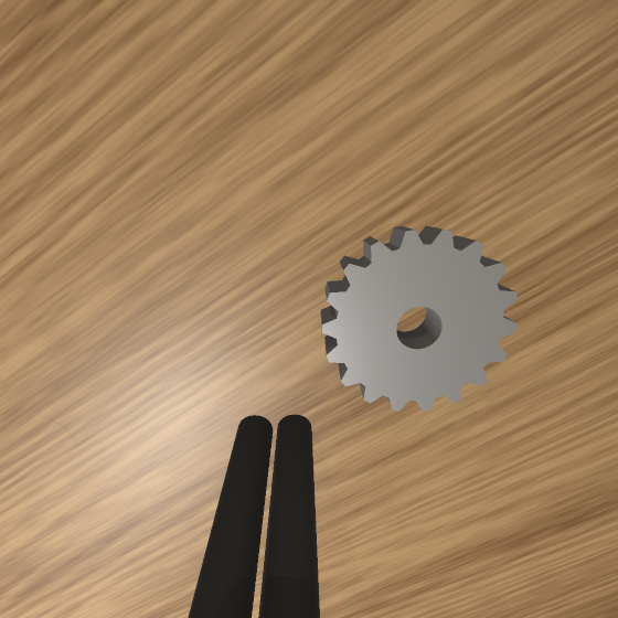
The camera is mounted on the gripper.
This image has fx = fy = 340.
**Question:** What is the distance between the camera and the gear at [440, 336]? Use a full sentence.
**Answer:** The gear at [440, 336] is at a depth of 9.8cm.

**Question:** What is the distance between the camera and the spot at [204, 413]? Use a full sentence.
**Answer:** The spot at [204, 413] is at a depth of 12.2cm.

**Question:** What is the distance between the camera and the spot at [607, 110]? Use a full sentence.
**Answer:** The spot at [607, 110] is at a depth of 9.2cm.

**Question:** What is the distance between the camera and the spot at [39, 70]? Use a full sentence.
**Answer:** The spot at [39, 70] is at a depth of 9.0cm.

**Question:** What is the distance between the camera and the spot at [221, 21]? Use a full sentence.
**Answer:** The spot at [221, 21] is at a depth of 8.7cm.

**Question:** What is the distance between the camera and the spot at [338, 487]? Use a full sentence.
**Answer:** The spot at [338, 487] is at a depth of 13.2cm.

